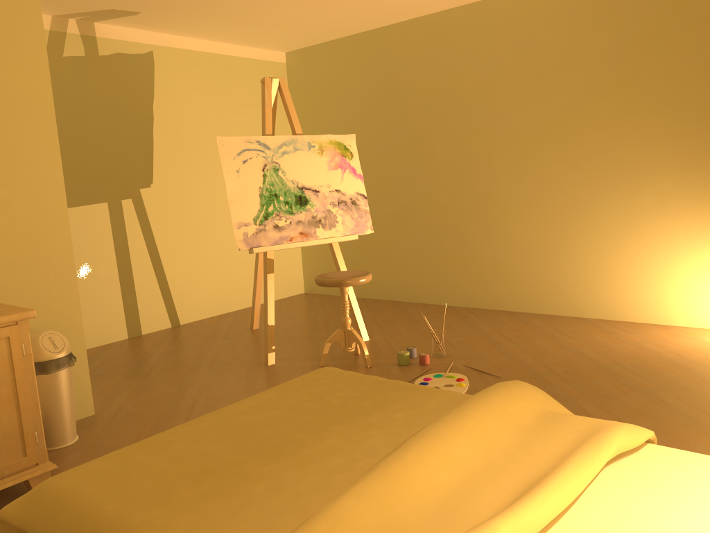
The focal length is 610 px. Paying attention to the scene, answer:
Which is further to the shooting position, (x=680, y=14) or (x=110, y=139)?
(x=110, y=139)

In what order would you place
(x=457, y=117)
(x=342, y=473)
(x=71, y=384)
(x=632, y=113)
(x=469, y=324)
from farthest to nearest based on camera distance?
(x=457, y=117)
(x=469, y=324)
(x=632, y=113)
(x=71, y=384)
(x=342, y=473)

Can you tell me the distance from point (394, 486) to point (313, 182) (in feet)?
10.0

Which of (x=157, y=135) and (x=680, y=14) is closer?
(x=680, y=14)

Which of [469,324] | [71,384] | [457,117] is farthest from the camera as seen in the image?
[457,117]

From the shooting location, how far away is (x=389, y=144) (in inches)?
213

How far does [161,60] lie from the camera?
5001 mm

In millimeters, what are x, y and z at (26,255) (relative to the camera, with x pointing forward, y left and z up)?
(2915, 1560, 51)

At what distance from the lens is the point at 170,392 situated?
3474 millimetres

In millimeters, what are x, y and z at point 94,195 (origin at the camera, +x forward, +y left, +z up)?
(4607, 1951, 532)

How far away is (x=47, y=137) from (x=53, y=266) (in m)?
0.62

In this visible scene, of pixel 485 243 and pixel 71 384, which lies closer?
pixel 71 384

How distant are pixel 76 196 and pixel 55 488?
3.44 metres

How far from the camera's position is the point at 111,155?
470cm

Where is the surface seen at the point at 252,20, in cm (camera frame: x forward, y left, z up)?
(480, 80, 192)

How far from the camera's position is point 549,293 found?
467 cm

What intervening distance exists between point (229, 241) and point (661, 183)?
11.6ft

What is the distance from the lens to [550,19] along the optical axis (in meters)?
4.37

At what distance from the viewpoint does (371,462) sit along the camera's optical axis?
151cm

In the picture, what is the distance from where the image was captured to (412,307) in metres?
5.28

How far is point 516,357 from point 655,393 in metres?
0.87

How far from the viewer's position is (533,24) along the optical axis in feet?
14.6

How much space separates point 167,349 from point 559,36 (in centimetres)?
358
